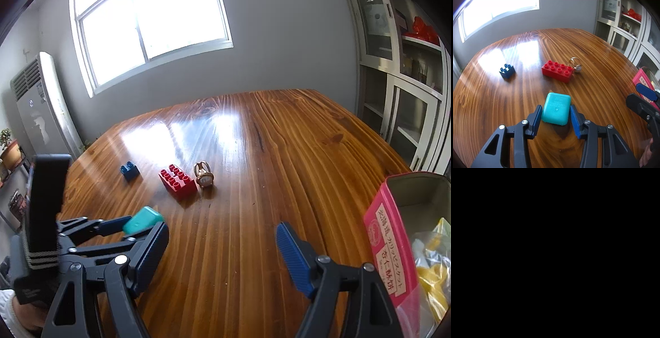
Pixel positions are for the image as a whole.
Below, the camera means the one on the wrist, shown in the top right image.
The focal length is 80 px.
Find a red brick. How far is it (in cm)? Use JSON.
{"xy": [557, 73], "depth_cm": 15.8}
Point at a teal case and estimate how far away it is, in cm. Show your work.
Pixel: (556, 110)
Opposite edges: (543, 106), (569, 111)
Size in pixels = sqrt((569 - 543)**2 + (111 - 106)**2) = 26 px
True size ~ 3.8 cm
Depth = focal length * true size / size in pixels = 80 * 3.8 / 26 = 11.7 cm
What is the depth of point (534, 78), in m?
0.174
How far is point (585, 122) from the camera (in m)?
0.075
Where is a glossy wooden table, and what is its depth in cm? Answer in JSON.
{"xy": [595, 54], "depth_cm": 25.2}
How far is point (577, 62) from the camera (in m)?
0.213
